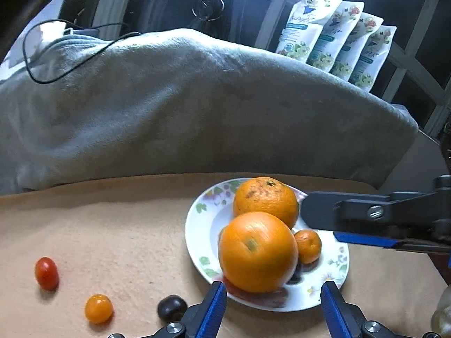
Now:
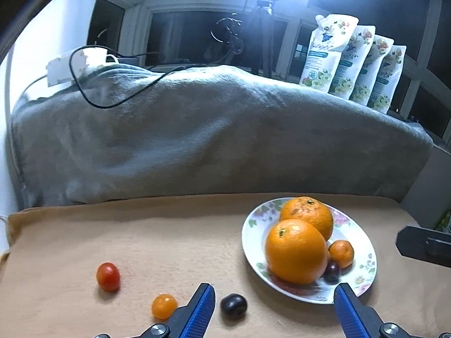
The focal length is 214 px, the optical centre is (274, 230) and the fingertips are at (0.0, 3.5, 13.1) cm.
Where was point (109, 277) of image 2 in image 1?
[46, 274]
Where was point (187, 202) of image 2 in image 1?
[133, 184]
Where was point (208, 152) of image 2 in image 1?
[153, 125]
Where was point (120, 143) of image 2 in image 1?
[63, 120]
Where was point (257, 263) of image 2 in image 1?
[201, 257]
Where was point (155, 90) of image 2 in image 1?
[102, 58]
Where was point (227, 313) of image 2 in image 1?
[164, 319]
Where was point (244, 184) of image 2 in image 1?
[196, 162]
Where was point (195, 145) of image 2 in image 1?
[139, 117]
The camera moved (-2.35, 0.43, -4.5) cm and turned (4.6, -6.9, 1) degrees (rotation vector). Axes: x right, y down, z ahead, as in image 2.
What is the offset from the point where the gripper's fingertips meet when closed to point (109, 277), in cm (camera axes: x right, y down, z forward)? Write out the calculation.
Same point in image 1: (46, 274)
Lens distortion: too large to triangulate
Estimated depth ≈ 17.2 cm
Right of the camera ≈ -17.4 cm
Down from the camera ≈ 4.9 cm
From the fingertips = (right, down, depth) - fingertips = (-17.4, 4.9, 17.2) - (0.0, 3.5, 13.1) = (-17.4, 1.4, 4.1) cm
If I closed now, would that point be between the fingertips? no
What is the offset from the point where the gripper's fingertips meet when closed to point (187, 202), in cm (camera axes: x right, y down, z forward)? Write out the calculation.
Same point in image 1: (133, 184)
Lens distortion: too large to triangulate
Estimated depth ≈ 29.2 cm
Right of the camera ≈ -12.7 cm
Down from the camera ≈ -4.0 cm
From the fingertips = (right, down, depth) - fingertips = (-12.7, -4.0, 29.2) - (0.0, 3.5, 13.1) = (-12.7, -7.5, 16.1) cm
If I closed now, would that point be between the fingertips? no
